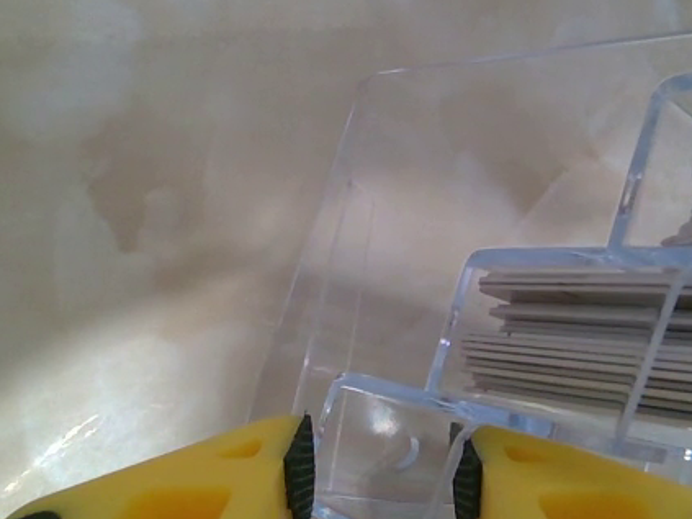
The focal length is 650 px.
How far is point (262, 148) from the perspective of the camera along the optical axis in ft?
0.394

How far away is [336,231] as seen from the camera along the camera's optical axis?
0.432 feet

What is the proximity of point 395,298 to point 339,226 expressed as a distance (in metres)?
0.022

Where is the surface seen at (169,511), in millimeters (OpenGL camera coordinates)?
(-20, -28, -76)

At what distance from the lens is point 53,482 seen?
112mm

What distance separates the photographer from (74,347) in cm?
10.9

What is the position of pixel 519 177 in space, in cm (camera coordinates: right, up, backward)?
(4.3, 2.0, -15.6)

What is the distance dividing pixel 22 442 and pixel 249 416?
39 millimetres

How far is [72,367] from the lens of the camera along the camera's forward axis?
0.110 m

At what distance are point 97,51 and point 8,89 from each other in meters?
0.014

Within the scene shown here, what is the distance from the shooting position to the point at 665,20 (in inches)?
6.93

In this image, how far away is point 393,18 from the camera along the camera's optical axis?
5.11 inches

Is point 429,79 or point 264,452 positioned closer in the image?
point 264,452

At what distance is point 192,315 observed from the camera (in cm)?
11.9

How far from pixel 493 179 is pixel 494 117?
0.048 feet

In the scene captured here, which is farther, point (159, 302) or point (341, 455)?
point (341, 455)

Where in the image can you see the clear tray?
(341, 226)

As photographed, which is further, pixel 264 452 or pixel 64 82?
pixel 64 82
